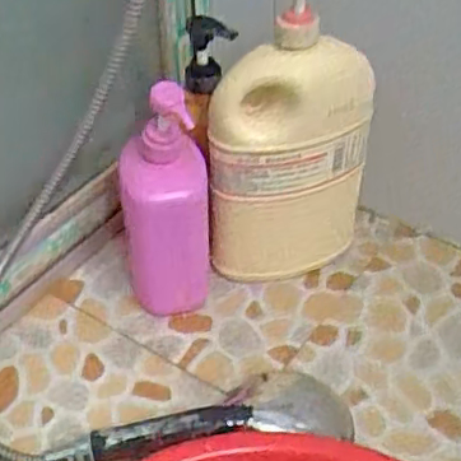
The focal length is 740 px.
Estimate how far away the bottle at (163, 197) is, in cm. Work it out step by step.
Edges: (154, 84), (185, 313)
True size ≈ 22.0 cm
Apparent size = sqrt((185 - 154)^2 + (313 - 84)^2) = 231 px
Distance from the camera = focal length * true size / apparent size = 740 * 22.0 / 231 = 70.5 cm
